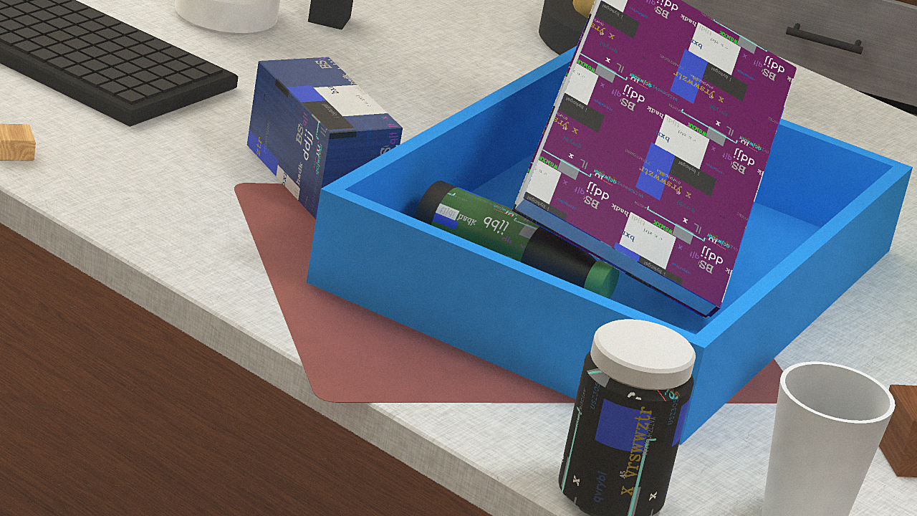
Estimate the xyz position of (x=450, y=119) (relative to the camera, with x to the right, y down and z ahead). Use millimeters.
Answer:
(-6, -105, 1803)

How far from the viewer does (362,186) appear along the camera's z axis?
1689mm

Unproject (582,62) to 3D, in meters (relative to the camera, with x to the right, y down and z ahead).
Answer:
(0.091, -0.144, 1.749)

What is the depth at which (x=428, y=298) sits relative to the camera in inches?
64.77

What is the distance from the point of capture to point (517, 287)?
160.5cm

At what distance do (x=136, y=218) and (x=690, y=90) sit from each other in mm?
423

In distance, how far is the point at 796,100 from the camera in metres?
2.154

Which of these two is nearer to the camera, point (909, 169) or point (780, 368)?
point (780, 368)

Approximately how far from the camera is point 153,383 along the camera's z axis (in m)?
3.009

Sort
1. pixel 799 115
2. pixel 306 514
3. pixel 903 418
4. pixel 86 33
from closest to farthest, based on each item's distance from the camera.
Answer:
pixel 903 418, pixel 86 33, pixel 799 115, pixel 306 514

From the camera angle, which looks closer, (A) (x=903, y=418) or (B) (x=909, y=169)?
(A) (x=903, y=418)

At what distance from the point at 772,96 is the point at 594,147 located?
0.574 ft

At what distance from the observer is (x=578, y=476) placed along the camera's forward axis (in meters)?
1.477

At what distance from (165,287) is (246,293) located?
0.056m

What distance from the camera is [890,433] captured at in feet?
5.265

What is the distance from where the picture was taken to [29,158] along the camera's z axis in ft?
5.872
